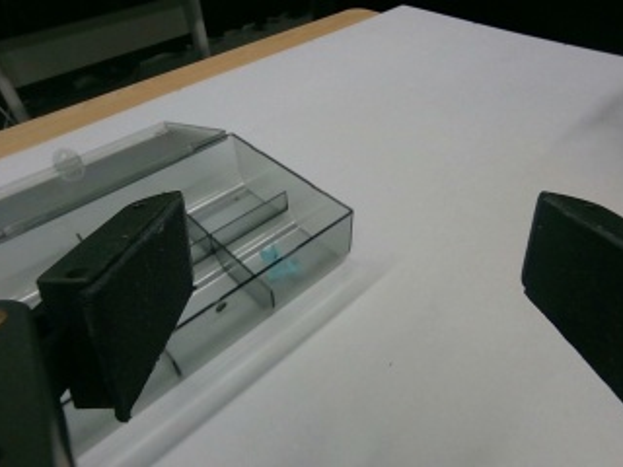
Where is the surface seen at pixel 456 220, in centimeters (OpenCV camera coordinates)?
(10.4, -0.9, 29.9)

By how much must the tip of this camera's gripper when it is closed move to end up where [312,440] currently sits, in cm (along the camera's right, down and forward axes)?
(-0.8, 10.1, 8.8)

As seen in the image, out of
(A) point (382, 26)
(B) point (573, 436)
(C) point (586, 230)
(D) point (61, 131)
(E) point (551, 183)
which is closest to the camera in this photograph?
(C) point (586, 230)

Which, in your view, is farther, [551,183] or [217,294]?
[551,183]

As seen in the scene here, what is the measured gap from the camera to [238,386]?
0.217 meters

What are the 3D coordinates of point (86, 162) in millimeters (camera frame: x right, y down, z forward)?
(-196, -62, 375)

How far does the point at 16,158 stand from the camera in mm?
392

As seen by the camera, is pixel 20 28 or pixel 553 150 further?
pixel 20 28

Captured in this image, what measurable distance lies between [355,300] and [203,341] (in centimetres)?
9.0

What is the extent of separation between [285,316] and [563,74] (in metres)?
0.440

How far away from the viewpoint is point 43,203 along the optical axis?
13.07 inches

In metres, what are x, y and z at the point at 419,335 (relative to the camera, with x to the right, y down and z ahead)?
(0.060, 0.057, 0.233)

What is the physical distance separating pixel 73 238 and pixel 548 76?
0.495 metres

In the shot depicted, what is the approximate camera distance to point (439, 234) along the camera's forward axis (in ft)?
0.952

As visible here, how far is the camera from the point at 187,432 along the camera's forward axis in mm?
202

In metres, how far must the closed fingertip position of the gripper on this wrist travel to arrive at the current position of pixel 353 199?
0.219

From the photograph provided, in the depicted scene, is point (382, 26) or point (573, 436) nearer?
point (573, 436)

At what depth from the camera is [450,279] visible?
26.1 cm

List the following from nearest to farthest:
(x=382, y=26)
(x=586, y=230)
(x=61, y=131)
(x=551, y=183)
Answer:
(x=586, y=230)
(x=551, y=183)
(x=61, y=131)
(x=382, y=26)

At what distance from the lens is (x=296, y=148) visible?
1.246ft

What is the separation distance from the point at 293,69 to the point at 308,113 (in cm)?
11.7

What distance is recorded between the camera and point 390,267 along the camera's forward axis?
10.67 inches

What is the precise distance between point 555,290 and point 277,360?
167mm

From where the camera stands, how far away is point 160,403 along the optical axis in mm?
213

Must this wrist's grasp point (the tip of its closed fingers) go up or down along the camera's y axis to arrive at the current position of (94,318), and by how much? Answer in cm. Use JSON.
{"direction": "down", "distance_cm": 1.8}

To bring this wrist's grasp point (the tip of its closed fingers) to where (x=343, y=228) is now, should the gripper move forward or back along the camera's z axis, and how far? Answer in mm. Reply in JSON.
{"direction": "forward", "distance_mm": 137}

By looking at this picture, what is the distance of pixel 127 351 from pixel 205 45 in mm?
1998
